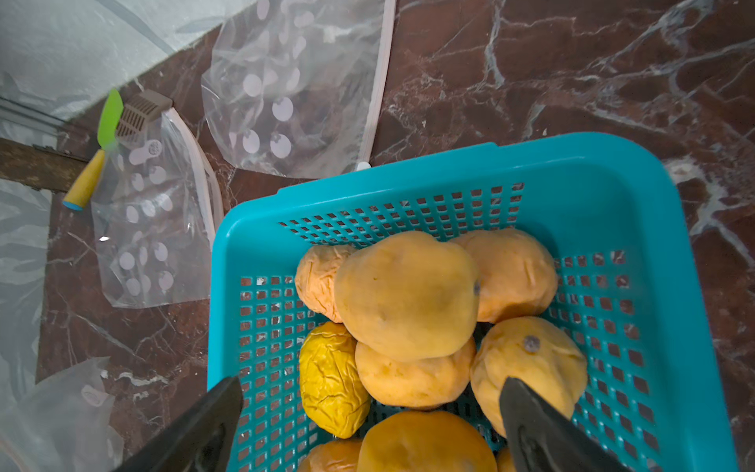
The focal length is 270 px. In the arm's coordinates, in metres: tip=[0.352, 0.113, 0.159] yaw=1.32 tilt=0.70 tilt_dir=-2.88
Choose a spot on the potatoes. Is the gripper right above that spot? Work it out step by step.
Potatoes: at (409, 295)
Going straight down, the gripper lands at: (407, 352)
Offset right in the image ≈ 0.003 m
Offset up in the image ≈ 0.028 m
Image right, in the arm's axes = (cos(yaw), sin(yaw)) = (cos(1.32), sin(1.32)) = (0.248, 0.969)
Image up, in the arm's axes = (-sin(yaw), cos(yaw)) = (-0.969, 0.248)
Move = offset right × image right + offset up × image up = 0.003 × (0.248, 0.969) + 0.028 × (-0.969, 0.248) = (-0.026, 0.010) m
Target = tip + move = (0.352, 0.113) + (-0.026, 0.010) = (0.326, 0.123) m
Distance to move = √((-0.026)² + 0.010²) = 0.028 m
Lined up (within 0.02 m)? 0.028 ≥ 0.02, so no
